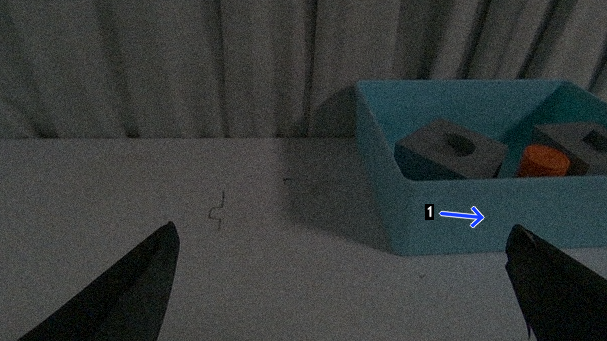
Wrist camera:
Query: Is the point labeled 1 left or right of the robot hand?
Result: right
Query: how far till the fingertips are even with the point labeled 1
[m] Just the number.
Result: 0.225
